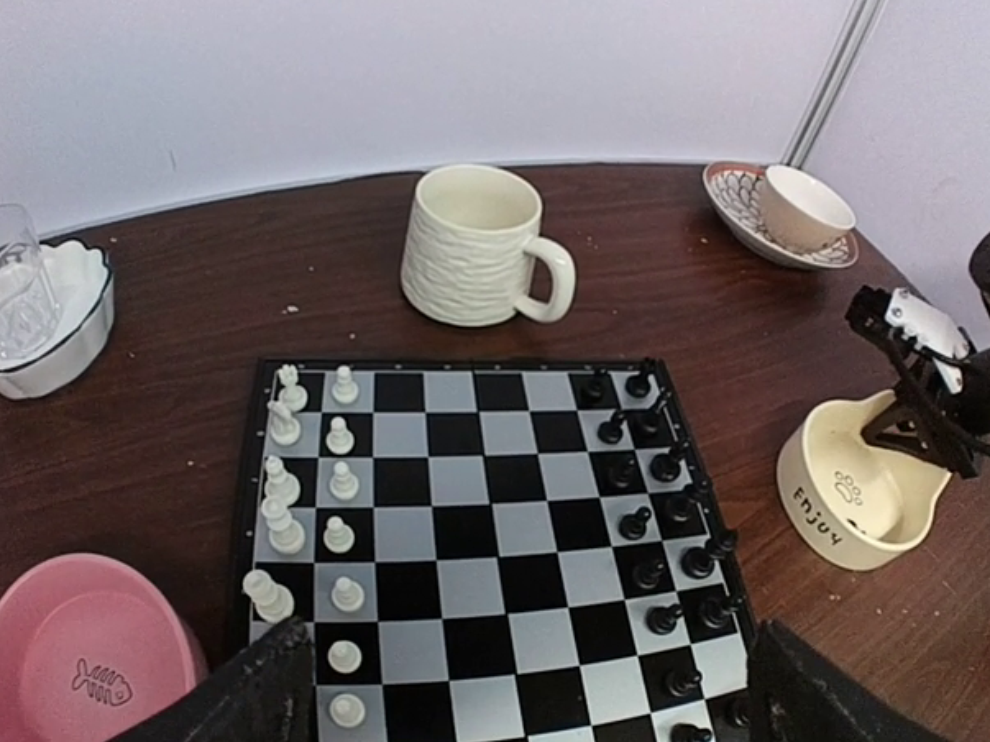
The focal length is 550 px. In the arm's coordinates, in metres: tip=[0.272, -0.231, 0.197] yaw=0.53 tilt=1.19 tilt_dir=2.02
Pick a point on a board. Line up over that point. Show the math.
Board: pixel (480, 535)
Going straight down, the gripper lands at: (461, 734)
Offset right in the image ≈ 0.003 m
Offset up in the image ≈ 0.106 m
Image right, in the arm's axes = (cos(yaw), sin(yaw)) = (cos(0.53), sin(0.53)) = (0.863, 0.506)
Image up, in the arm's axes = (-sin(yaw), cos(yaw)) = (-0.506, 0.863)
Move = offset right · image right + offset up · image up = 0.003 · (0.863, 0.506) + 0.106 · (-0.506, 0.863) = (-0.051, 0.093) m
New position = tip + move = (0.272, -0.231) + (-0.051, 0.093) = (0.221, -0.138) m
Length of the move = √((-0.051)² + 0.093²) = 0.106 m
Lined up to begin with (within 0.02 m)? 0.106 ≥ 0.02, so no
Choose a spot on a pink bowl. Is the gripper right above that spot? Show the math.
Pink bowl: pixel (86, 659)
Going straight down, the gripper lands at: (461, 734)
Offset right in the image ≈ -0.196 m
Offset up in the image ≈ -0.002 m
Image right, in the arm's axes = (cos(yaw), sin(yaw)) = (cos(0.53), sin(0.53)) = (0.863, 0.506)
Image up, in the arm's axes = (-sin(yaw), cos(yaw)) = (-0.506, 0.863)
Move = offset right · image right + offset up · image up = -0.196 · (0.863, 0.506) + (-0.002) · (-0.506, 0.863) = (-0.168, -0.101) m
New position = tip + move = (0.272, -0.231) + (-0.168, -0.101) = (0.104, -0.332) m
Length of the move = √((-0.168)² + (-0.101)²) = 0.196 m
Lined up (within 0.02 m)? 0.196 ≥ 0.02, so no
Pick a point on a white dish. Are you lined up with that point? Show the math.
White dish: pixel (53, 306)
Going straight down, the gripper lands at: (461, 734)
Offset right in the image ≈ -0.337 m
Offset up in the image ≈ 0.217 m
Image right, in the arm's axes = (cos(yaw), sin(yaw)) = (cos(0.53), sin(0.53)) = (0.863, 0.506)
Image up, in the arm's axes = (-sin(yaw), cos(yaw)) = (-0.506, 0.863)
Move = offset right · image right + offset up · image up = -0.337 · (0.863, 0.506) + 0.217 · (-0.506, 0.863) = (-0.401, 0.017) m
New position = tip + move = (0.272, -0.231) + (-0.401, 0.017) = (-0.129, -0.214) m
Length of the move = √((-0.401)² + 0.017²) = 0.401 m
Lined up (within 0.02 m)? 0.401 ≥ 0.02, so no
